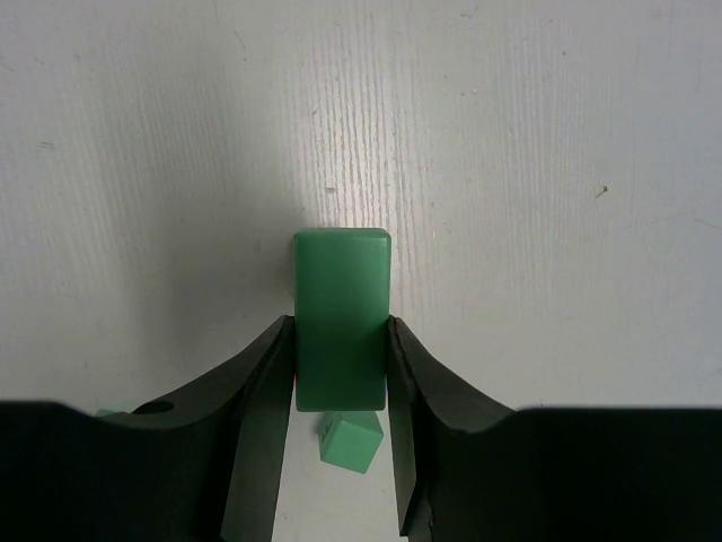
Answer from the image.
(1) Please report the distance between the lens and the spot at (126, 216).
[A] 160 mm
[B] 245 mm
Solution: B
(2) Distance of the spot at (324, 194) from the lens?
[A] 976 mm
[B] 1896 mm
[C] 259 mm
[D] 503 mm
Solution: C
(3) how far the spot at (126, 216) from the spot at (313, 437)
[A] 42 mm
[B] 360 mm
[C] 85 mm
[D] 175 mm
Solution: D
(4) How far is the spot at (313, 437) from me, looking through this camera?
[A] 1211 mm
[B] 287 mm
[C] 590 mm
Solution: B
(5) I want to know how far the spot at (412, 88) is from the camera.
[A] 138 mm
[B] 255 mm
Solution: B
